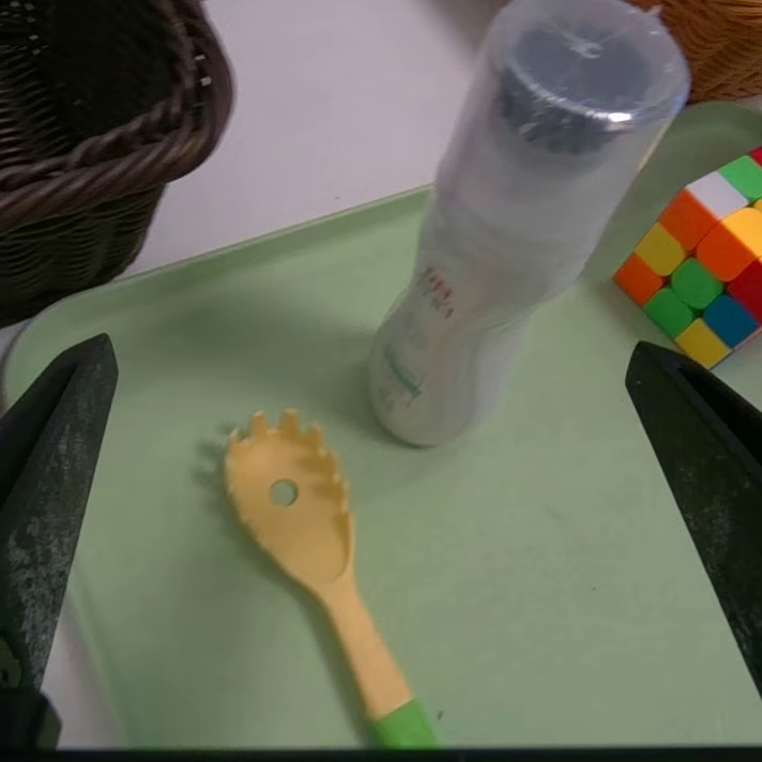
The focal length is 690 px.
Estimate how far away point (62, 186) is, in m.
0.171
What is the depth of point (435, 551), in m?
0.235
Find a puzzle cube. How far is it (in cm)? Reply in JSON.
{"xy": [757, 233], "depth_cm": 24.3}
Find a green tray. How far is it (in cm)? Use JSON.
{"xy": [533, 581], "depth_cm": 23.4}
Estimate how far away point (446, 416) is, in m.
0.225
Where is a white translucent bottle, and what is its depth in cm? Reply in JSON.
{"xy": [576, 100], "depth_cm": 12.1}
